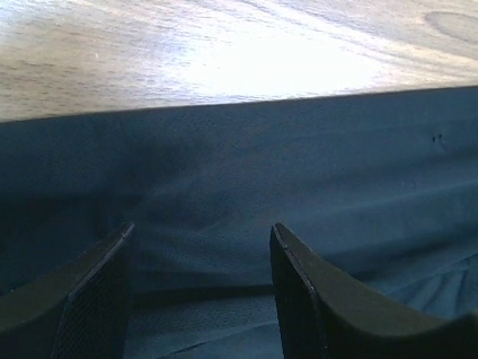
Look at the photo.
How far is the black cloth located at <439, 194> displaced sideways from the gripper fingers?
0.130 m right
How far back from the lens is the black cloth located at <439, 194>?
about 0.249 m
